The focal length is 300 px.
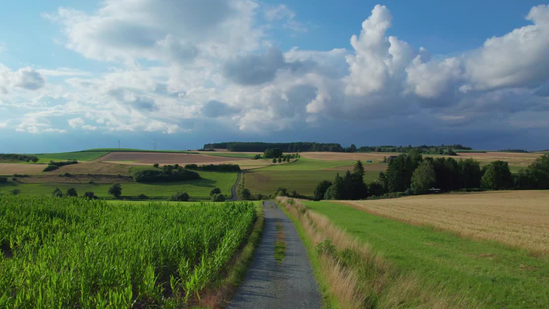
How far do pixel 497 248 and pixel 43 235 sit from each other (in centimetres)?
2430

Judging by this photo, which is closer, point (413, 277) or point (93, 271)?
point (93, 271)

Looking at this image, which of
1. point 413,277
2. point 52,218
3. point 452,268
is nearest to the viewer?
point 413,277

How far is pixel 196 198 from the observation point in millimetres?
73765

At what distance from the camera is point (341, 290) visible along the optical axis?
8.57 m

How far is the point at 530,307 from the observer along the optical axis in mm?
9197

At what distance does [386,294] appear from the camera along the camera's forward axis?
28.1 feet

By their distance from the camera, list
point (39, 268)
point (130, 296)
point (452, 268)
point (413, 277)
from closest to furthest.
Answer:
point (130, 296) → point (39, 268) → point (413, 277) → point (452, 268)

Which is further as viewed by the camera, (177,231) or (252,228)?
(252,228)

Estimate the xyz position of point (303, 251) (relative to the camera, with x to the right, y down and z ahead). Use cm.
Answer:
(151, 513, 1584)

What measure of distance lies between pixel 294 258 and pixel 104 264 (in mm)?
8558

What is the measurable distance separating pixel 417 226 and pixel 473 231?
4785 millimetres

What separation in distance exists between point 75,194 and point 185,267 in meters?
72.4

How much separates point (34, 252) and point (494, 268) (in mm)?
18274

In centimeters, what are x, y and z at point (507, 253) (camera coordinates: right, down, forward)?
(1185, 507, 1579)

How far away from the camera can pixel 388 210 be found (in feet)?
121

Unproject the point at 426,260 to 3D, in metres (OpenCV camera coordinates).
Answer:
(7.06, 4.95, 14.25)

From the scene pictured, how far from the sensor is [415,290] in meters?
8.73

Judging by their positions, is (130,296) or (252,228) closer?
(130,296)

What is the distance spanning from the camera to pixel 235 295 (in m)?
9.08

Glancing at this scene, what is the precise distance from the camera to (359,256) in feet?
39.5

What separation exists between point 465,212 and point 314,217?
19956mm

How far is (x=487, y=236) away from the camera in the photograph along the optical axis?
19199 mm
